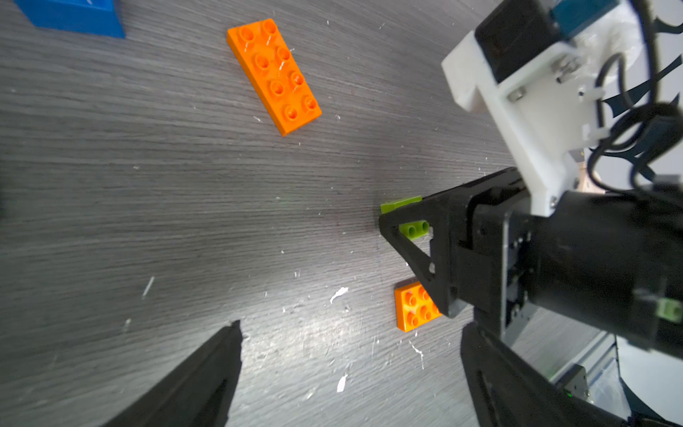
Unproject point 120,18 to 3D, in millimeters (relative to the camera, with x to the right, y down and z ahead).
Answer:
(-107, -83, 112)

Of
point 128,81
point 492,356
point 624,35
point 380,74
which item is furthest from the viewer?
point 624,35

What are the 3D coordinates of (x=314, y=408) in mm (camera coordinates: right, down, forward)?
(-22, 129, 162)

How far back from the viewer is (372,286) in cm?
19.4

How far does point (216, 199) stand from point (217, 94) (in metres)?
0.060

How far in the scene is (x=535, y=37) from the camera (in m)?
0.095

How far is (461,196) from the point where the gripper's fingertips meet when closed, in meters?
0.077

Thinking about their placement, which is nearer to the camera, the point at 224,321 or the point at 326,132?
the point at 224,321

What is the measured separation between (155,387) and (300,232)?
4.22 inches

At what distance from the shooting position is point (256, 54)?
14.7cm

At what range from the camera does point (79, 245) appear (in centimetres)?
10.9

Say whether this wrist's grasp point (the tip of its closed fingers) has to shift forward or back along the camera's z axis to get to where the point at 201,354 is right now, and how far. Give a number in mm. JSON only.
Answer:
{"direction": "back", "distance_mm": 20}

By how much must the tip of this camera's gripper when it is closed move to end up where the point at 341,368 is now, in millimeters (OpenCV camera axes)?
(-4, 61, 79)

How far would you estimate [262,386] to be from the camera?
146 mm

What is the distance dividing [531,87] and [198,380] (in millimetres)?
164

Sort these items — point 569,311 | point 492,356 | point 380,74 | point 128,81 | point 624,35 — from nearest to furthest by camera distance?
point 492,356 → point 569,311 → point 128,81 → point 380,74 → point 624,35

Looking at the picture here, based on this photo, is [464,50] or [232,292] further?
[232,292]

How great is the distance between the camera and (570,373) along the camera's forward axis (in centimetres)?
36.7

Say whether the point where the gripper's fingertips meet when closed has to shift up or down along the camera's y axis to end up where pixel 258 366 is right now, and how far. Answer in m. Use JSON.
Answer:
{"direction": "down", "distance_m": 0.041}

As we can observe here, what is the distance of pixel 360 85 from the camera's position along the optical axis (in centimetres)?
20.3

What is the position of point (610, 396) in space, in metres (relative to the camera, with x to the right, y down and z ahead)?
(0.500, 0.340, 0.452)

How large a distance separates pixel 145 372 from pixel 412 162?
0.750ft

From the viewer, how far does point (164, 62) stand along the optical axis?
0.131 meters

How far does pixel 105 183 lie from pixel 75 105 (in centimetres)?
3.6

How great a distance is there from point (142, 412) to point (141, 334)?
0.273 feet

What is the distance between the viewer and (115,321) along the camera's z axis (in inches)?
4.48

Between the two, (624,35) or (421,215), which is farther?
(624,35)
